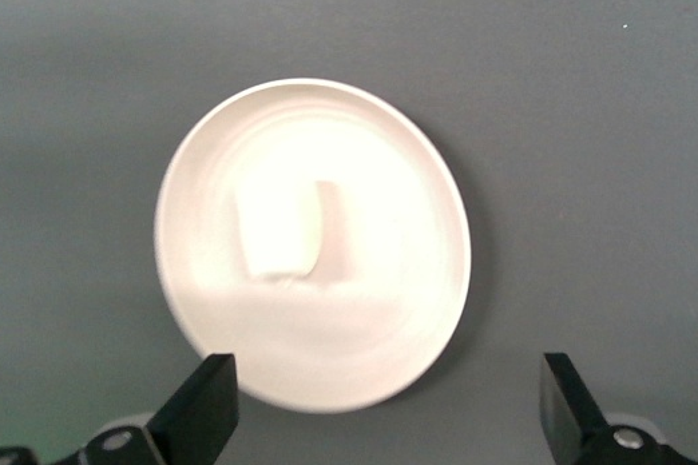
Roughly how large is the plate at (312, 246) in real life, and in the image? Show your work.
Real span ≈ 19.6 cm
Edge pixels: (312, 79), (312, 412)
Span in pixels = 412 - 79 = 333 px
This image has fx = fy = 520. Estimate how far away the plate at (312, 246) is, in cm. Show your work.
Distance = focal length · real span / span in pixels = 520 · 19.6 / 333 = 30.6 cm
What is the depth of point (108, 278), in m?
0.354
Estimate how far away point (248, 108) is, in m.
0.305
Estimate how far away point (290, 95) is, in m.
0.301
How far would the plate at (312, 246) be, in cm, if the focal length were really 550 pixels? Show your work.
Distance = focal length · real span / span in pixels = 550 · 19.6 / 333 = 32.4 cm
